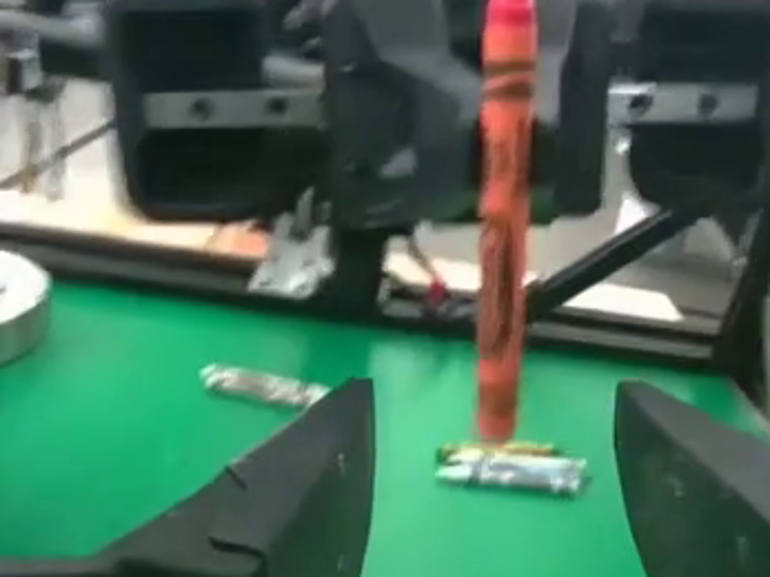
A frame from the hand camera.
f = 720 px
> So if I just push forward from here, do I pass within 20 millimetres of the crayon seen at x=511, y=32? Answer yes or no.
No.
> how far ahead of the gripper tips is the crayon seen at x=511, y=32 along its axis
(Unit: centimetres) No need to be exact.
3 centimetres.
